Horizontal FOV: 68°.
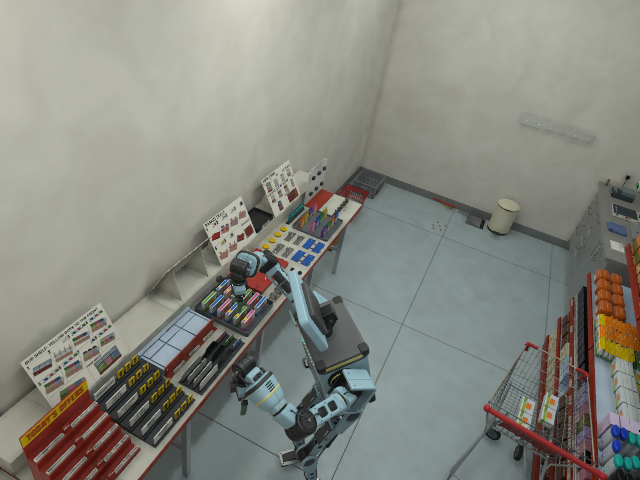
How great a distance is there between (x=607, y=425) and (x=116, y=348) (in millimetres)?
2515

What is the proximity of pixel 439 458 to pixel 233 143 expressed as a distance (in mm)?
2487

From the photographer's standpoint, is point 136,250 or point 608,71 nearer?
point 136,250

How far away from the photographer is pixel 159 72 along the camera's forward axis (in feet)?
6.982

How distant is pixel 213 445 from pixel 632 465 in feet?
7.544

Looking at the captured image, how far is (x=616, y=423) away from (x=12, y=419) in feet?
9.375

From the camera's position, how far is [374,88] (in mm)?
5450

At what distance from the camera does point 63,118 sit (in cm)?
175.7

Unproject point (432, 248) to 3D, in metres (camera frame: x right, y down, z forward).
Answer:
(1.225, 0.093, 5.172)

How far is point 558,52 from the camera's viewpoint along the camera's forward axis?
4.687 m

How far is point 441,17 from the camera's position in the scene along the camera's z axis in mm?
4973

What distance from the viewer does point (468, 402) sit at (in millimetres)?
3611

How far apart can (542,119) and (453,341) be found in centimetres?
264.7

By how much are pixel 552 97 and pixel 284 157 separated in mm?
3011

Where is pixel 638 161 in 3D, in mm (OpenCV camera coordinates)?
(3259, -803, 4859)

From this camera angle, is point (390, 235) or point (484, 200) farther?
point (484, 200)

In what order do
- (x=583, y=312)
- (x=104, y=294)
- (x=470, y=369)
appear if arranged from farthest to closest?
(x=470, y=369), (x=583, y=312), (x=104, y=294)

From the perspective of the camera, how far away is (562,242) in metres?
5.592

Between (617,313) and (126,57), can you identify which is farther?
(617,313)

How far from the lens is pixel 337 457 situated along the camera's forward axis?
3.090 m

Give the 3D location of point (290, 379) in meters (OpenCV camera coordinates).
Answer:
(-0.218, 1.032, 3.513)

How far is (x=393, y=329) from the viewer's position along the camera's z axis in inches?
161.29

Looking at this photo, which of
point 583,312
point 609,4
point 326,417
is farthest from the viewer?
point 609,4
